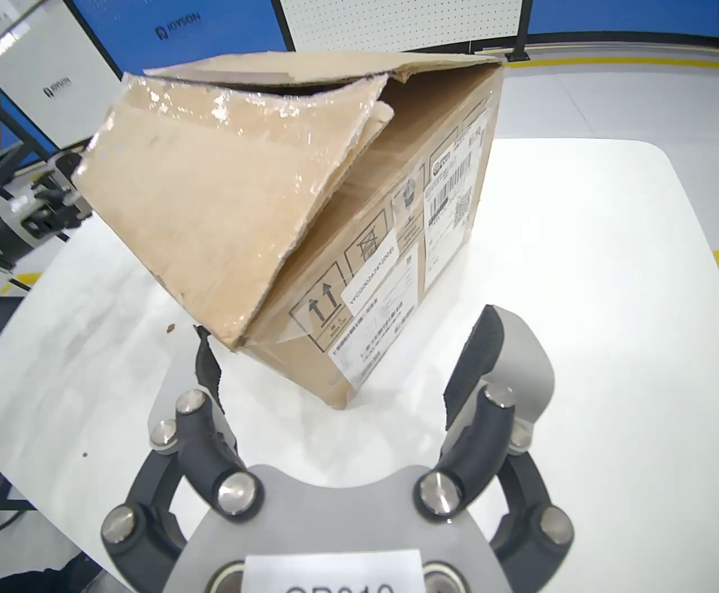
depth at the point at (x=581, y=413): 20.2 cm
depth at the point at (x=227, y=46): 179.9 cm
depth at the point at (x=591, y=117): 119.5 cm
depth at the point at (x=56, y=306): 43.6 cm
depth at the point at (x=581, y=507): 17.6 cm
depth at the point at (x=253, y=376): 28.4 cm
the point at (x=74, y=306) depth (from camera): 42.2 cm
